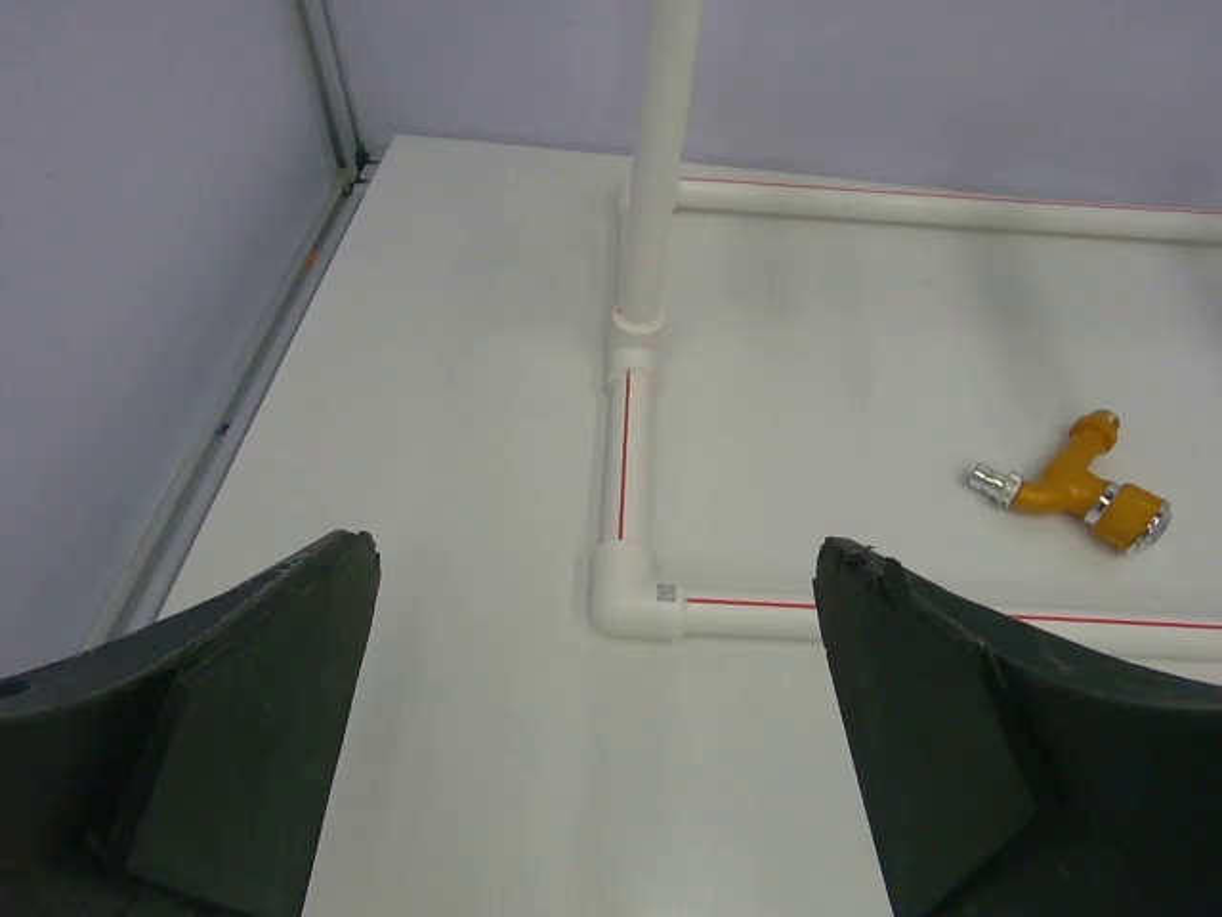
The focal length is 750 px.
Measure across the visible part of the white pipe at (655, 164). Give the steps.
True size ≈ 2.4 cm
Edges: (634, 162), (679, 168)
Size in pixels = √((679 - 634)² + (168 - 162)²) = 45 px
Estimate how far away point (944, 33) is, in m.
0.570
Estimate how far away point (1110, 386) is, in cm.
53.5
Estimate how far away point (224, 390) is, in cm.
54.7
